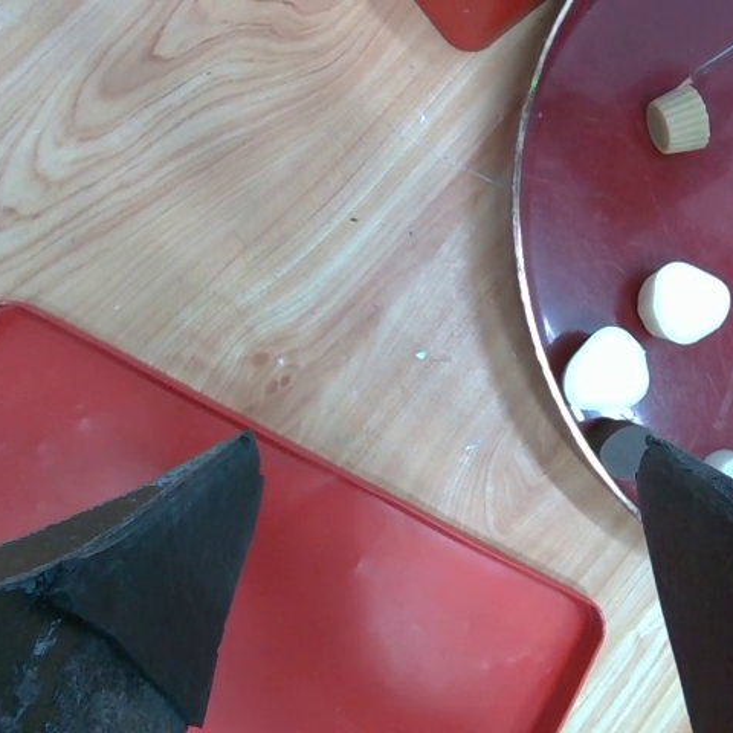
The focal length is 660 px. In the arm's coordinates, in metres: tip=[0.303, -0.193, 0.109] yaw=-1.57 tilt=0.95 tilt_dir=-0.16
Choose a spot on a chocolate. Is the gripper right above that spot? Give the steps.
Chocolate: at (684, 303)
Going straight down, the gripper lands at: (388, 429)
Error right in the image ≈ 0.109 m
Error up in the image ≈ 0.049 m
Image right, in the arm's axes = (cos(yaw), sin(yaw)) = (cos(-1.57), sin(-1.57)) = (0.001, -1.000)
Image up, in the arm's axes = (-sin(yaw), cos(yaw)) = (1.000, 0.001)
Move = error right * image right + error up * image up = 0.109 * (0.001, -1.000) + 0.049 * (1.000, 0.001) = (0.049, -0.109) m
Target = tip + move = (0.303, -0.193) + (0.049, -0.109) = (0.352, -0.302) m
Length of the move = sqrt(0.049^2 + (-0.109)^2) = 0.120 m
Lined up (within 0.02 m)? 0.120 >= 0.02, so no
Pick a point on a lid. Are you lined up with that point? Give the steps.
Lid: at (377, 582)
Going straight down, the gripper lands at: (388, 429)
Error right in the image ≈ -0.003 m
Error up in the image ≈ -0.057 m
Image right, in the arm's axes = (cos(yaw), sin(yaw)) = (cos(-1.57), sin(-1.57)) = (0.001, -1.000)
Image up, in the arm's axes = (-sin(yaw), cos(yaw)) = (1.000, 0.001)
Move = error right * image right + error up * image up = -0.003 * (0.001, -1.000) + (-0.057) * (1.000, 0.001) = (-0.057, 0.003) m
Target = tip + move = (0.303, -0.193) + (-0.057, 0.003) = (0.246, -0.190) m
Length of the move = sqrt((-0.057)^2 + 0.003^2) = 0.057 m
Lined up (within 0.02 m)? 0.057 >= 0.02, so no
